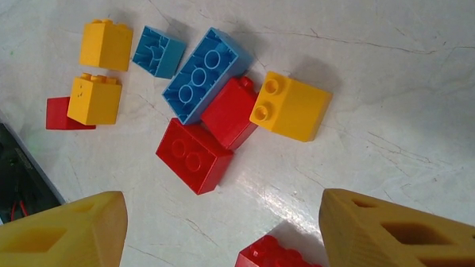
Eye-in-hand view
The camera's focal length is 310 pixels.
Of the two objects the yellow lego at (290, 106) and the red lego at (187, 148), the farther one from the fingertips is the red lego.
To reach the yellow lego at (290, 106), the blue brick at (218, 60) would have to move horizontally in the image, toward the right.
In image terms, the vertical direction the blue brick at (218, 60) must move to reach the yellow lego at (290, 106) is down.
